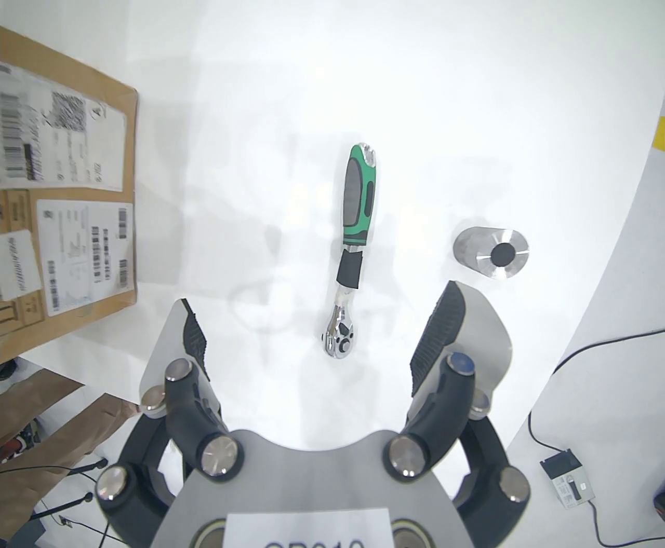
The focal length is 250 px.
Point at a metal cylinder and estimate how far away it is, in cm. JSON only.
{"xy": [497, 254], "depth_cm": 19.3}
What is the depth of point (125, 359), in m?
0.327
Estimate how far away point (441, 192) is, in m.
0.230
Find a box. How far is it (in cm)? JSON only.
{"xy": [68, 120], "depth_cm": 18.2}
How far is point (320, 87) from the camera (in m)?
0.221
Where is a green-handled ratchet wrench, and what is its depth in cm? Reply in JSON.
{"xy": [361, 168], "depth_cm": 21.2}
